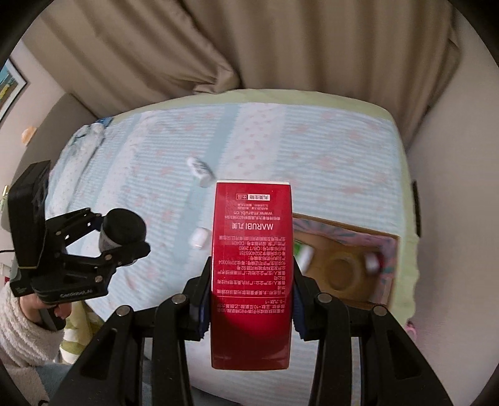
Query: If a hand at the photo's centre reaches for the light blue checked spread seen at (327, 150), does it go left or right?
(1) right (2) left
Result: 1
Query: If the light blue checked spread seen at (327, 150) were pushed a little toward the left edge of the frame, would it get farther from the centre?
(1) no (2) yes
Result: 1
